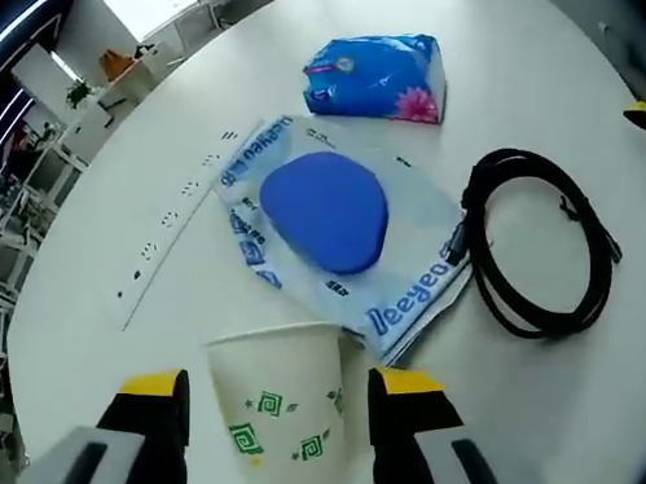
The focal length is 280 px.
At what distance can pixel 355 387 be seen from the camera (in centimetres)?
14.7

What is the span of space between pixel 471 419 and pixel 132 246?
1.251 ft

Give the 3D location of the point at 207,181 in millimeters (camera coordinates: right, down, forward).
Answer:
(-130, -69, 288)

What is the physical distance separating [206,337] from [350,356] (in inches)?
4.49

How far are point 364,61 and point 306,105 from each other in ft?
0.350

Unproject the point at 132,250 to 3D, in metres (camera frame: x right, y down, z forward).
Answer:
(-0.235, 0.011, 0.282)

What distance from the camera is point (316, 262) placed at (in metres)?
0.177

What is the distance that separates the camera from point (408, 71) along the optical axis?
0.652 feet

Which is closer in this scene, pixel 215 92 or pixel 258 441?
pixel 258 441

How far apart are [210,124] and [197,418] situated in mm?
384

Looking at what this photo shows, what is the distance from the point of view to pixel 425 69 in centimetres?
19.4

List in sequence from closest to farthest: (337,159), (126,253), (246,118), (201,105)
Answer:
1. (337,159)
2. (126,253)
3. (246,118)
4. (201,105)

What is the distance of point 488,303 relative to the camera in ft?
0.450

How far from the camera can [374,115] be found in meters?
0.249

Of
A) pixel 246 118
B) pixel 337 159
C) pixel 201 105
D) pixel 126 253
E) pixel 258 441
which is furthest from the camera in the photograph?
pixel 201 105

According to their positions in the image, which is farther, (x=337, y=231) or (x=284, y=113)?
(x=284, y=113)

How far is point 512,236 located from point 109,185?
640 mm

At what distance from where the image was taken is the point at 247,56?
0.499 m

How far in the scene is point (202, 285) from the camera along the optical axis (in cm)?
21.9

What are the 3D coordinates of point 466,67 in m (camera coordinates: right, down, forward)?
(0.186, -0.211, 0.254)

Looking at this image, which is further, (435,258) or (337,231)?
(337,231)

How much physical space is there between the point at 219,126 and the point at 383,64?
252mm

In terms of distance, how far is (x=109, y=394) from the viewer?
0.189 metres
